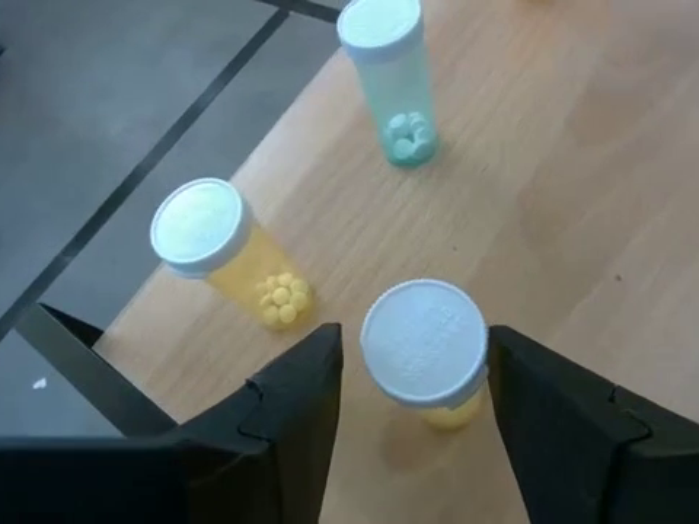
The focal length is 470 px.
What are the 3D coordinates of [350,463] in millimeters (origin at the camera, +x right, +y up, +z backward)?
(0, -63, -147)

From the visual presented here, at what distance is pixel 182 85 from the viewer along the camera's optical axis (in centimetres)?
183.9

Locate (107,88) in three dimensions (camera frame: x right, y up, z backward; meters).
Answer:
(-0.973, 0.701, -1.957)

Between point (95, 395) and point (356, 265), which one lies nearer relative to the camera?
point (95, 395)

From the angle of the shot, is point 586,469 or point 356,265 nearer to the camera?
point 586,469

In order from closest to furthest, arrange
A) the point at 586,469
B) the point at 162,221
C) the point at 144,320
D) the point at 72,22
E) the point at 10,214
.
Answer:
the point at 586,469
the point at 162,221
the point at 144,320
the point at 10,214
the point at 72,22

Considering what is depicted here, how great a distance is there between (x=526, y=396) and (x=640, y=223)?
0.345 ft

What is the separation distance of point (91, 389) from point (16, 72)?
8.556 feet

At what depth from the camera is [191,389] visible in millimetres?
173

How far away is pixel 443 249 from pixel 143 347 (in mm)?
120

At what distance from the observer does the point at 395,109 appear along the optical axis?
0.549 ft

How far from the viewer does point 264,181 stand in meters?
0.207

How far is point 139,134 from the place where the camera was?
1.786 m

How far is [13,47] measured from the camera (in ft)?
7.425

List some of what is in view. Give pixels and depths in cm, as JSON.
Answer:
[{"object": "green bottle", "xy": [391, 80], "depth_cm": 15.5}, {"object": "yellow bottle", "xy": [423, 351], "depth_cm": 9.5}]

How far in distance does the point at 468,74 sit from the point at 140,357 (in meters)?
0.178

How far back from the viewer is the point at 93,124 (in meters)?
1.880

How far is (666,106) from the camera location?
0.559 ft
